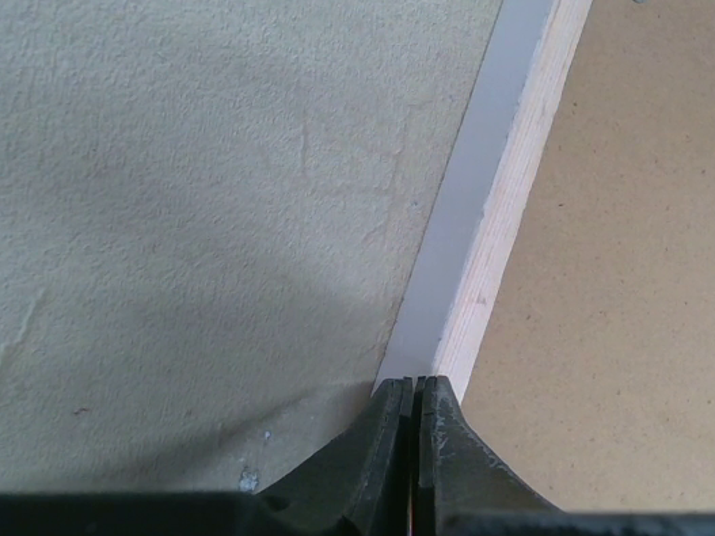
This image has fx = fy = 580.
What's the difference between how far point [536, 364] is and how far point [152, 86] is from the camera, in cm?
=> about 6.1 centimetres
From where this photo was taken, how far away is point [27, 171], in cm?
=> about 11.6 centimetres
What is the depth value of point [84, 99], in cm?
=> about 11.9 centimetres
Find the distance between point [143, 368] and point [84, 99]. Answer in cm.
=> about 5.5 centimetres
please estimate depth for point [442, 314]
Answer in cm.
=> about 16.0 centimetres
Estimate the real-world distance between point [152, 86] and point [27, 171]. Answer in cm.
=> about 2.8 centimetres
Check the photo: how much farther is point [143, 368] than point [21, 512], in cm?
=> about 9.5 centimetres
